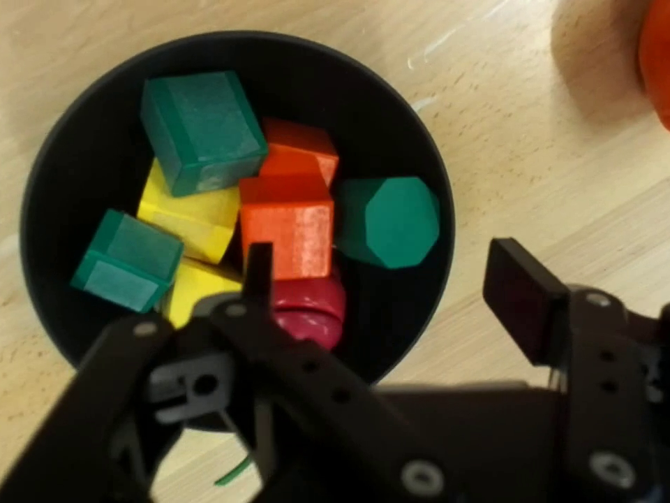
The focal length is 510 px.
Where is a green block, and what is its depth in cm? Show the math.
Location: (126, 270)
Endpoints: (89, 245), (171, 284)
Span in pixels = sqrt((171 - 89)^2 + (284 - 245)^2) = 91 px
Actual span ≈ 3.4 cm
Distance from the camera = focal length * actual span / span in pixels = 510 * 3.4 / 91 = 19.1 cm
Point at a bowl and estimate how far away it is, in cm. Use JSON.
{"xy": [98, 126], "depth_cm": 20.2}
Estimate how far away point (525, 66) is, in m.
0.27
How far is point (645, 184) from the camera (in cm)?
30.8
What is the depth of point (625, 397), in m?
0.08
